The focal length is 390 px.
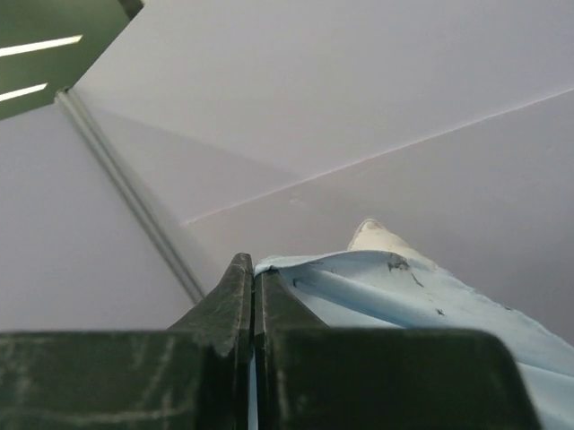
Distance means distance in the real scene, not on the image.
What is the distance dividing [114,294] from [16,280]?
0.539 ft

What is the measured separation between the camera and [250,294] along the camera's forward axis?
0.346 ft

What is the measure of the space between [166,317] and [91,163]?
1.128ft

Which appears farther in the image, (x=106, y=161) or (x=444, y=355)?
(x=106, y=161)

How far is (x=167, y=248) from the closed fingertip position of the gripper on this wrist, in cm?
67.8

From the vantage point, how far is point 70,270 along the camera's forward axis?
26.76 inches

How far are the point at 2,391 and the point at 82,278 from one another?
29.70 inches

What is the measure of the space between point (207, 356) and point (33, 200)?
779 mm

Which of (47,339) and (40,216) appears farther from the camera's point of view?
(40,216)

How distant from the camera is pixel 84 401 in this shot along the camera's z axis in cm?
3.0

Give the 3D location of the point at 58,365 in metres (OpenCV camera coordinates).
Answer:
(-0.019, 0.013, 0.031)

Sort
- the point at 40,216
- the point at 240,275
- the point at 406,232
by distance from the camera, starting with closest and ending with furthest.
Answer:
the point at 240,275 → the point at 406,232 → the point at 40,216

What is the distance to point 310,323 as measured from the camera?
8.2 centimetres

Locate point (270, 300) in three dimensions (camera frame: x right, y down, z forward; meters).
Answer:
(-0.004, 0.021, 0.097)

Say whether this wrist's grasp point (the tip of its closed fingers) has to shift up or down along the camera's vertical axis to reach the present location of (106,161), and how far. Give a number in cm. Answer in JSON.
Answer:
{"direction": "up", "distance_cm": 12.6}

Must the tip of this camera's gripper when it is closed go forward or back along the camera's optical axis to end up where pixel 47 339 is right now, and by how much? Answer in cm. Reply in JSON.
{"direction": "back", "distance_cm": 11.6}

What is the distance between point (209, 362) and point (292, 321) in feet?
0.150

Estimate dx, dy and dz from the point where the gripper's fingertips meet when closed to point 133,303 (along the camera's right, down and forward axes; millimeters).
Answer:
(-287, 152, 585)

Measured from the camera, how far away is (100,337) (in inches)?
1.31

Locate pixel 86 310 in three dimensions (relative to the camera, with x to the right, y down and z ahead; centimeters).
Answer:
(-36.6, 17.4, 68.0)

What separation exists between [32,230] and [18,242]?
3.0 cm

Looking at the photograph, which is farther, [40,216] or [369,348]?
[40,216]

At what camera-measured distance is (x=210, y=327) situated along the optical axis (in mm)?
80

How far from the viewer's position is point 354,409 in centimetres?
3.1

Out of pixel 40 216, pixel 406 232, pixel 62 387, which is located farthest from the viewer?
pixel 40 216

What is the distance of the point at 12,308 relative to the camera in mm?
612

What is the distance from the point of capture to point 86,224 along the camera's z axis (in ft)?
2.348
